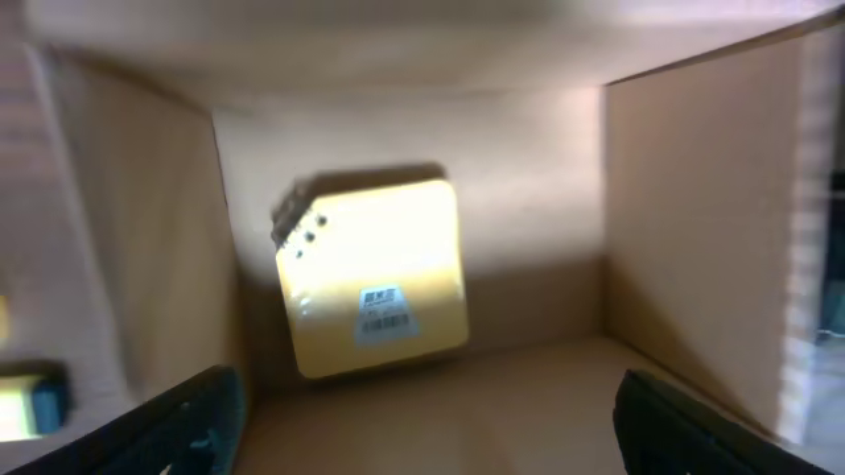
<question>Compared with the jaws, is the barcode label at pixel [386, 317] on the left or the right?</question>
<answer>left</answer>
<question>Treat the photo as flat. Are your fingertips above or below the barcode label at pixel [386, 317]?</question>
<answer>below</answer>
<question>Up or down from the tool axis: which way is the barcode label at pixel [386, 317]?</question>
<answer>down</answer>
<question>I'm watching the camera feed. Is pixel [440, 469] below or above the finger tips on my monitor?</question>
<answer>below</answer>
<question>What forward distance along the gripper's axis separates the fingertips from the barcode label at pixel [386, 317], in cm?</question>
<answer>8.9</answer>
